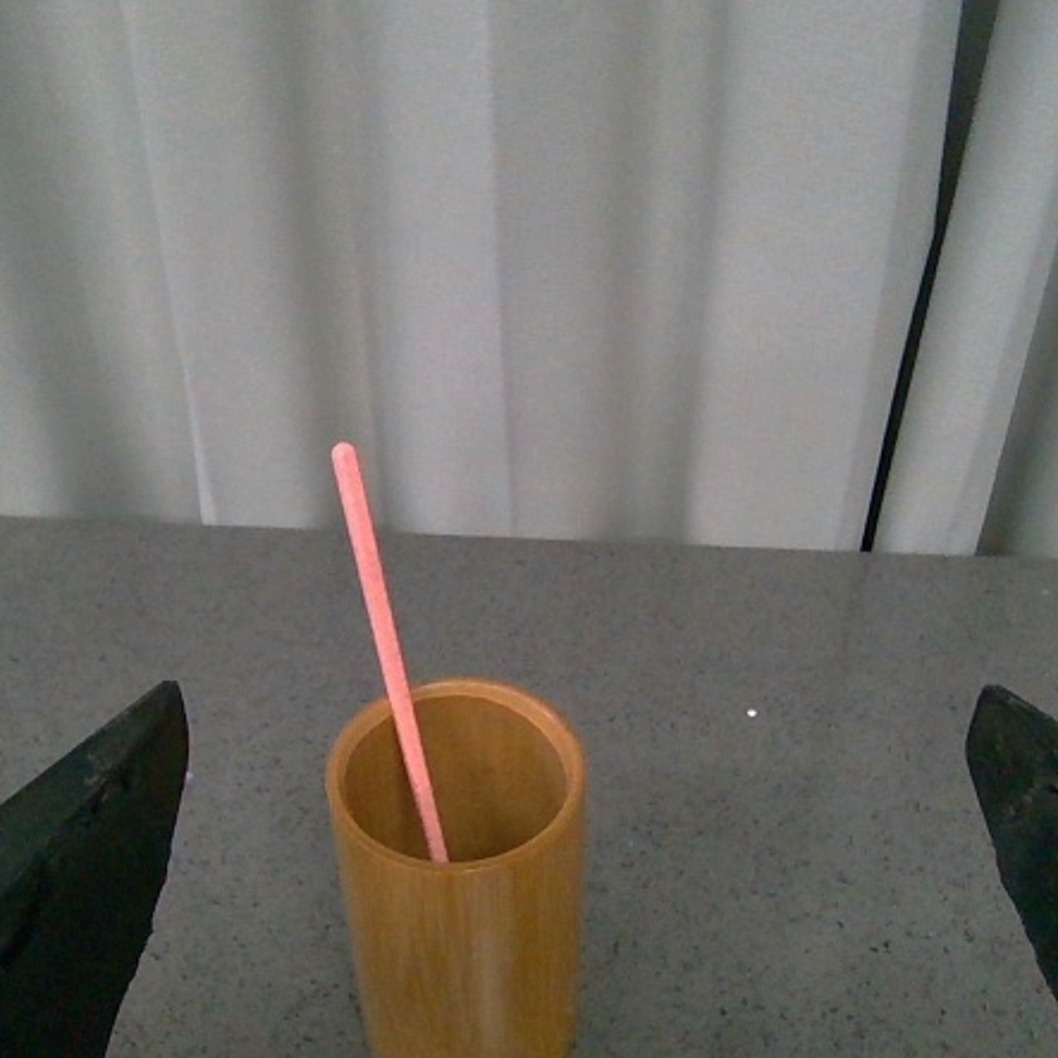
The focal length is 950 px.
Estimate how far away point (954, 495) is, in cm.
59.6
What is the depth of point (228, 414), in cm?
61.6
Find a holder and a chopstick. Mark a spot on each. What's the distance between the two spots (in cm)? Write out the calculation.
Holder: at (454, 930), depth ≈ 26.7 cm
Chopstick: at (373, 603), depth ≈ 30.7 cm
Difference across the image ≈ 9.2 cm
Depth difference = 30.7 - 26.7 = 4.0 cm
Distance = √(difference across the image² + depth difference²) = √(9.2² + 4.0²) = 10.0 cm
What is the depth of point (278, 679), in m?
0.52
